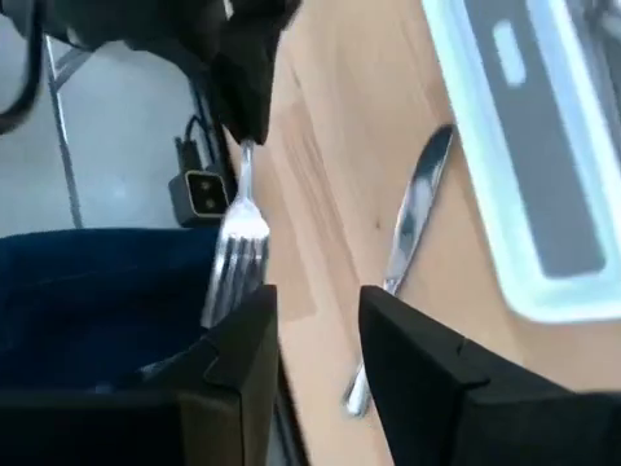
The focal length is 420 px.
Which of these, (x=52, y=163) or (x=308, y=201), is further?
(x=52, y=163)

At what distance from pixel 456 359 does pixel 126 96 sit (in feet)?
6.45

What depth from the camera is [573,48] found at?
0.25m

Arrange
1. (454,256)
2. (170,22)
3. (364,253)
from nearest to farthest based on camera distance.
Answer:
1. (170,22)
2. (454,256)
3. (364,253)

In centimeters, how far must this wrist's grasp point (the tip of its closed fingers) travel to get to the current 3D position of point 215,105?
13.8

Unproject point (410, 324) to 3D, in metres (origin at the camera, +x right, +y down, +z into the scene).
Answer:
(0.019, 0.017, 0.081)

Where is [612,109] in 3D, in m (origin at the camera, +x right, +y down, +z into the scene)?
(0.168, -0.069, 0.245)

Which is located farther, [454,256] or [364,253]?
[364,253]

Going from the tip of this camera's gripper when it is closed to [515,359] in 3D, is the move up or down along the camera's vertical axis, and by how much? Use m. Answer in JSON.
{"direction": "down", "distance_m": 0.062}

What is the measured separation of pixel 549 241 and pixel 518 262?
3.4cm

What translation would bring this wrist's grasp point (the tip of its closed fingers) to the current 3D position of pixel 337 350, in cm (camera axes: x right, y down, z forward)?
(1.9, 7.7, 23.6)

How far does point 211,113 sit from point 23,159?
7.545 ft

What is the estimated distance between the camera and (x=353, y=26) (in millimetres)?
331

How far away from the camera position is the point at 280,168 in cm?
37.3

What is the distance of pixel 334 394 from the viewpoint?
348 mm

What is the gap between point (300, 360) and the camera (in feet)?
1.20

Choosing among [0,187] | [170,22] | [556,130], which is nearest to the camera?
[170,22]

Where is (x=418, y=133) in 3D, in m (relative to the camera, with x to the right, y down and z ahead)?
(0.077, -0.071, 0.306)

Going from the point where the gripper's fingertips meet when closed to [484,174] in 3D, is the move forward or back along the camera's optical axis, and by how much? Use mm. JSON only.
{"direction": "forward", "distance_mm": 129}

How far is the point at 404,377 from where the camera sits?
3.07 inches

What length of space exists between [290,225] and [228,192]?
7.1cm

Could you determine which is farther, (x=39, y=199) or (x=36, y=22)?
(x=39, y=199)

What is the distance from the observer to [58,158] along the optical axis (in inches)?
77.86

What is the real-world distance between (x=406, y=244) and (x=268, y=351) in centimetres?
25.1

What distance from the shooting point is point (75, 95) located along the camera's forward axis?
1.95 meters

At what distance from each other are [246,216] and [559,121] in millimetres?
194

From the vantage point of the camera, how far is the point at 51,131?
6.598ft
